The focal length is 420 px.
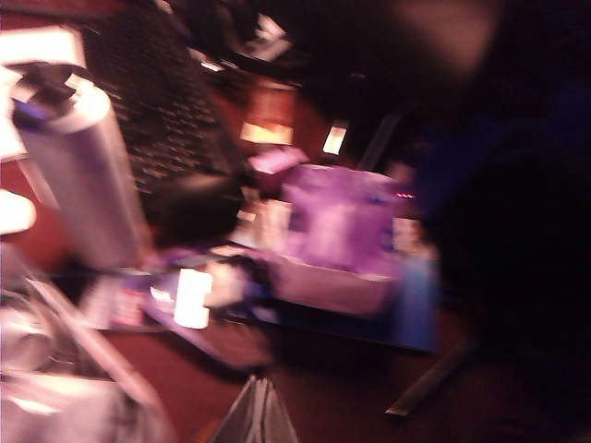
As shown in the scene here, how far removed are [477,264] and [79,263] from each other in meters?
0.41

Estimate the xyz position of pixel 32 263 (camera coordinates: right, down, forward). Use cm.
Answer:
(-26.5, 4.3, 41.8)

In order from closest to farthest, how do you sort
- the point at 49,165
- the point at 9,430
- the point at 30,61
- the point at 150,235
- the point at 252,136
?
the point at 9,430, the point at 49,165, the point at 150,235, the point at 252,136, the point at 30,61

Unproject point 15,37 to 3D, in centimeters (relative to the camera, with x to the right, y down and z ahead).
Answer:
(-45.0, -28.8, 65.9)

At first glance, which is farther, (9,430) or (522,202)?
(522,202)

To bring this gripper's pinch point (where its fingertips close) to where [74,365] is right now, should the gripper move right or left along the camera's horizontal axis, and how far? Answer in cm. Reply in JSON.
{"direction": "left", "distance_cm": 15.2}

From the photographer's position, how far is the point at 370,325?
394 mm

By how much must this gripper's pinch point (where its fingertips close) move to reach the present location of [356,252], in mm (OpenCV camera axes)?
(58, -9, 271)

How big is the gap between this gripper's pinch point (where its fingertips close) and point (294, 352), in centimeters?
29.4

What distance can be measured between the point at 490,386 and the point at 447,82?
27.3 cm

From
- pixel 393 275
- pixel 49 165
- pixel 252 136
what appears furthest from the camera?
pixel 252 136

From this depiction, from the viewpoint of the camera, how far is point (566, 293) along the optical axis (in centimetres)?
43.0

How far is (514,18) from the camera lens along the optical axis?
31.7 cm

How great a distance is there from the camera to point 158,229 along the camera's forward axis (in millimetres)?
453

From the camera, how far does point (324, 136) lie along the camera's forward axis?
1.909 ft

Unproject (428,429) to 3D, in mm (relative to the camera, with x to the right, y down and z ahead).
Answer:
(105, 173, 349)

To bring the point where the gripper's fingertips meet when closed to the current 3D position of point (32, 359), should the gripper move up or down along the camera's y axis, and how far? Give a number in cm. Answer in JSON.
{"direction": "down", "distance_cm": 6.2}

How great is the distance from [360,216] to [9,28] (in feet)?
2.21

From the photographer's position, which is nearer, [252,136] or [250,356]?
[250,356]

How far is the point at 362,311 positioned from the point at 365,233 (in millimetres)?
70

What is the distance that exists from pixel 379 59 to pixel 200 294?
0.31m

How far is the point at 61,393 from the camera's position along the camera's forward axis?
0.831 feet

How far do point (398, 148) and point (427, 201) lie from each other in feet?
0.23

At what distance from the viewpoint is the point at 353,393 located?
14.21 inches

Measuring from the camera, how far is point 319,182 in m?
0.41

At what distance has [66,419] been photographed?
243mm
